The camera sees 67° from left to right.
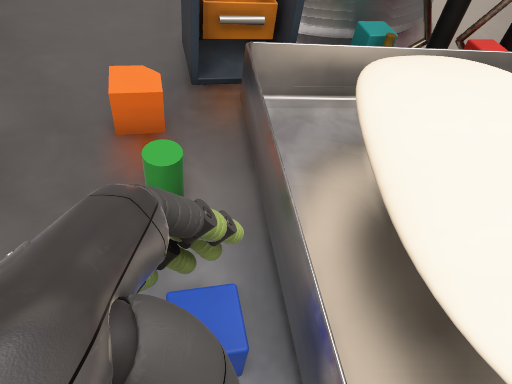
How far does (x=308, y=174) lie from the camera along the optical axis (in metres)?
0.432

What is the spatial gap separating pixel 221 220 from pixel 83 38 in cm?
51.7

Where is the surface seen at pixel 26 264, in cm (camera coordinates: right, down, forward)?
(-5.2, 1.7, 8.9)

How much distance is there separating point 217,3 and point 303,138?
20.7 cm

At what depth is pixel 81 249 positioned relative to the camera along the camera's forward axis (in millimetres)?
96

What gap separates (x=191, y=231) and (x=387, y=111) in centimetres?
23.4

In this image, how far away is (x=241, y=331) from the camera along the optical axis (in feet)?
0.837

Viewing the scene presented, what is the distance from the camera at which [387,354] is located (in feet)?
0.996

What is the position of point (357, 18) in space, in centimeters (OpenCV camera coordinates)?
(17.2, -29.3, 65.9)

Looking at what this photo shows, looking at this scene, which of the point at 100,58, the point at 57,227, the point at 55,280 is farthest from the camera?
the point at 100,58

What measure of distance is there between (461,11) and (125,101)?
48.7 cm

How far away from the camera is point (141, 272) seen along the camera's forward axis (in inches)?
4.37

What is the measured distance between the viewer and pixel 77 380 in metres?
0.072

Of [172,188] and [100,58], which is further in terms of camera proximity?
[100,58]

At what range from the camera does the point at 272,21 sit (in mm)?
534

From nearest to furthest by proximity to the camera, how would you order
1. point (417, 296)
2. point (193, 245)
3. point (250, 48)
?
1. point (193, 245)
2. point (417, 296)
3. point (250, 48)

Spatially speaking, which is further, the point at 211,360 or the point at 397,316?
the point at 397,316

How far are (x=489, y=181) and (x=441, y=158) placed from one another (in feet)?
0.117

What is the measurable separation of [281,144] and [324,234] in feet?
0.440

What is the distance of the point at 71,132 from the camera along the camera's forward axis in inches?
17.31

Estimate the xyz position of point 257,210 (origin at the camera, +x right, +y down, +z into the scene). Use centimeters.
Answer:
(0.2, 1.9, 39.3)

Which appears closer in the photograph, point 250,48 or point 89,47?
point 250,48

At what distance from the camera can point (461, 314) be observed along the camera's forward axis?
0.729 ft
